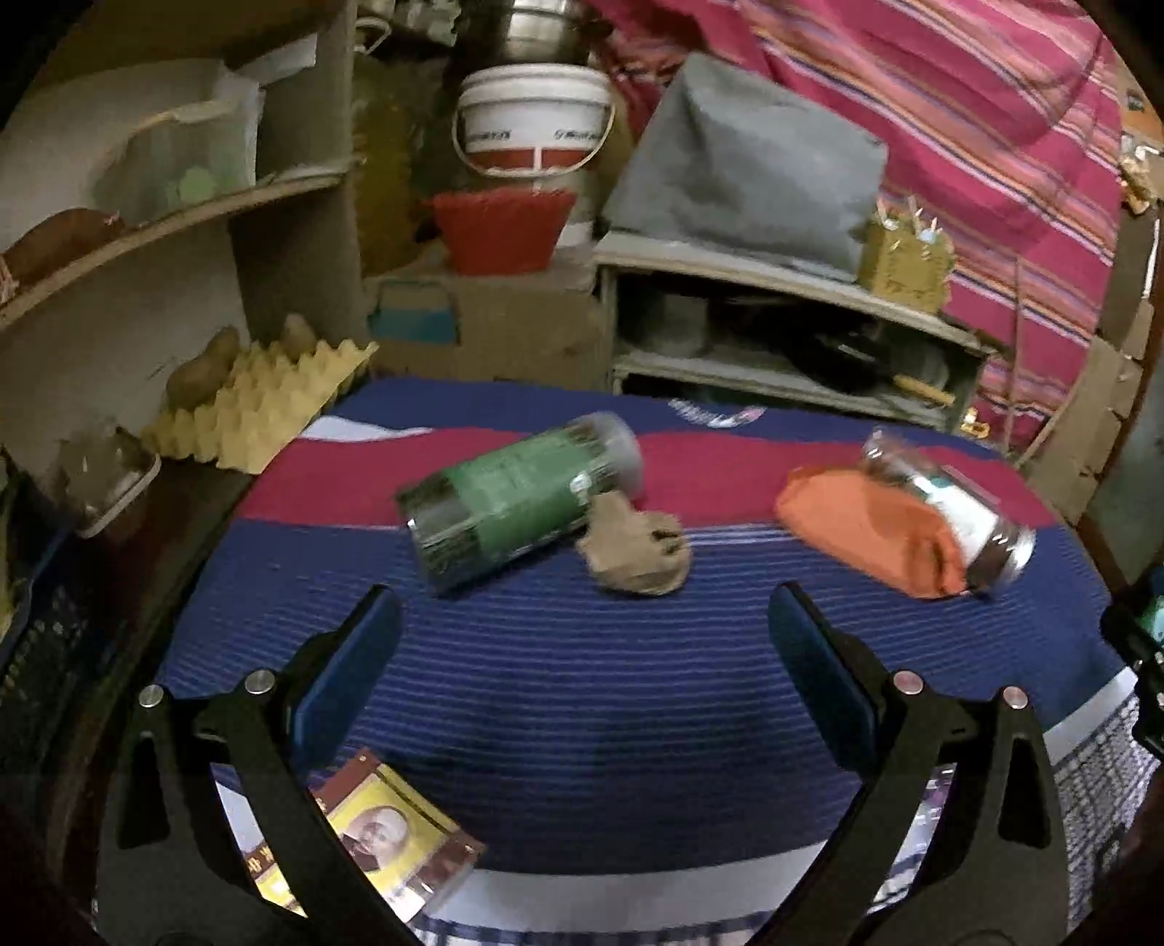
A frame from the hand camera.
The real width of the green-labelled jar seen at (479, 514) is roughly 2 inches.
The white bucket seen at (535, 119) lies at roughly 24 inches from the camera.
